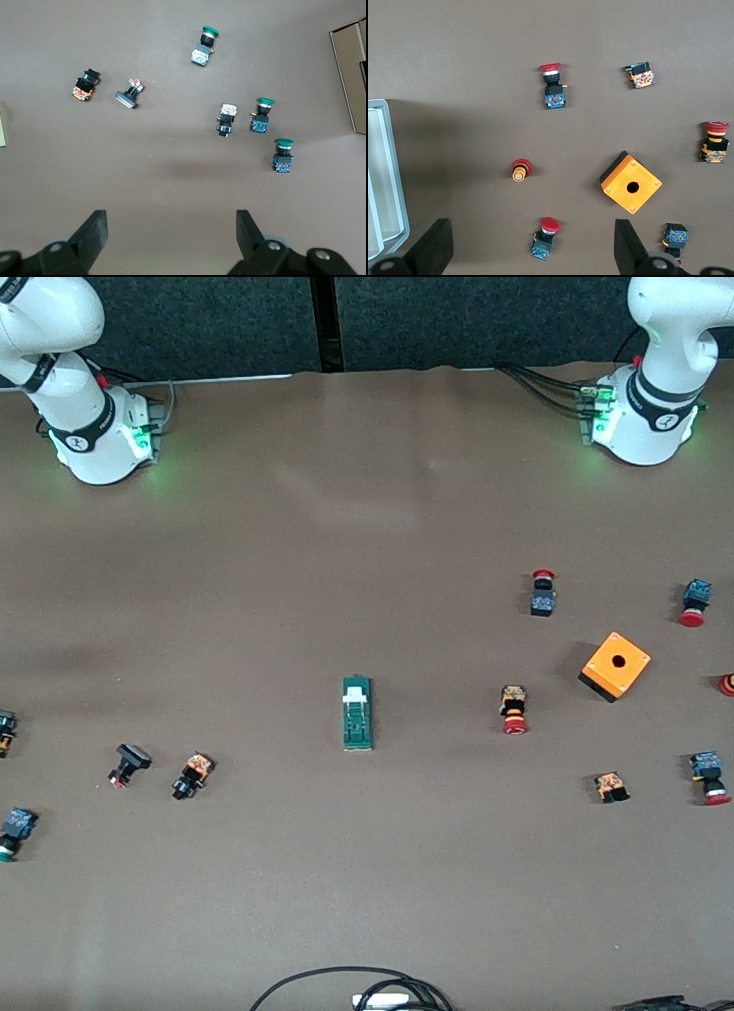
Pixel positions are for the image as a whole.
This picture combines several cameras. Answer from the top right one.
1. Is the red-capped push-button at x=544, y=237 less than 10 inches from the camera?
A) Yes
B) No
B
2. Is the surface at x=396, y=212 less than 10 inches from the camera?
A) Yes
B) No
B
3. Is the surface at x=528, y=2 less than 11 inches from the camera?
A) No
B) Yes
A
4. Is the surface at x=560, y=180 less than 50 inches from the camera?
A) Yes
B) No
A
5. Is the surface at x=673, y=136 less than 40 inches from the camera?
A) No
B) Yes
B
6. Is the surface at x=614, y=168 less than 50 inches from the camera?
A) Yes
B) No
A
